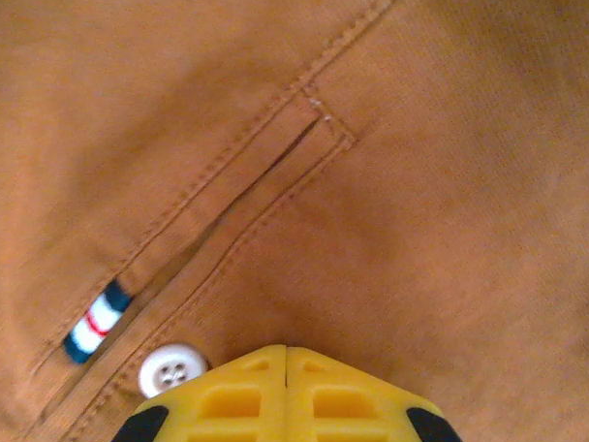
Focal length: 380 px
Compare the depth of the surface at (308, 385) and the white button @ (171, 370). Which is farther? white button @ (171, 370)
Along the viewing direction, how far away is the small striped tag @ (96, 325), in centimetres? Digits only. 9.4
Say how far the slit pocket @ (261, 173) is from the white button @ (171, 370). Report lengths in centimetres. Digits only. 5.4
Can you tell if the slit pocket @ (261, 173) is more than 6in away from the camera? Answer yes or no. no
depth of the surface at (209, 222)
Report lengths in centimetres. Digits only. 8.9
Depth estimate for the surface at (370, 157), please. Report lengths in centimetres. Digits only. 8.6
